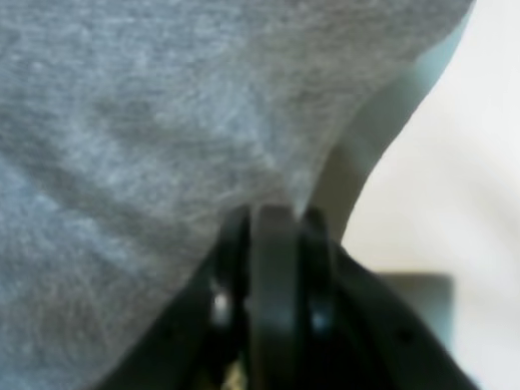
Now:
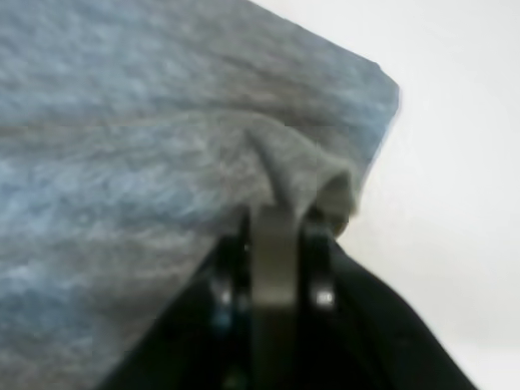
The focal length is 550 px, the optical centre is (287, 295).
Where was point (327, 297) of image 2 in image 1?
on the gripper
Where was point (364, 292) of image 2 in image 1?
on the gripper
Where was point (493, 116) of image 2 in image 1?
out of view
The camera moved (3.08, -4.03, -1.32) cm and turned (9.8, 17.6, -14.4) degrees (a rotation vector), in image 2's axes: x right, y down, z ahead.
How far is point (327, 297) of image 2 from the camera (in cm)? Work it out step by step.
In image 1: it moves with the camera, so can't triangulate
Depth by eye ≈ 9.4 cm
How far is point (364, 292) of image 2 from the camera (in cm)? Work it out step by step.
In image 1: it moves with the camera, so can't triangulate
Depth by eye ≈ 9.5 cm
